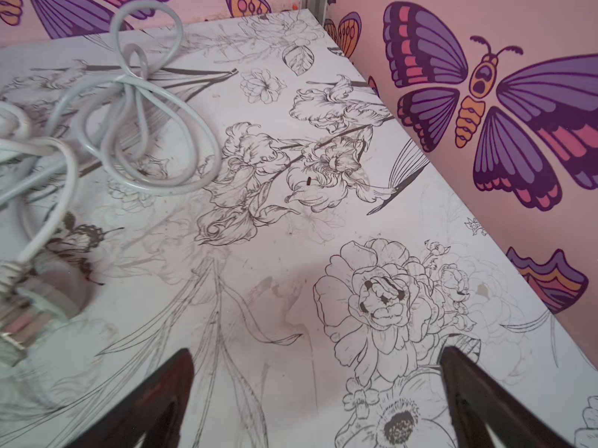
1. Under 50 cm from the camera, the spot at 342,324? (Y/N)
Y
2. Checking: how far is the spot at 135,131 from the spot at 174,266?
Measured point to point, the spot at 135,131 and the spot at 174,266 are 15 cm apart.
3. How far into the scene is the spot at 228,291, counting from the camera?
The picture puts the spot at 228,291 at a depth of 21 cm.
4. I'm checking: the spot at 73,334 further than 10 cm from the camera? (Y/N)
Y
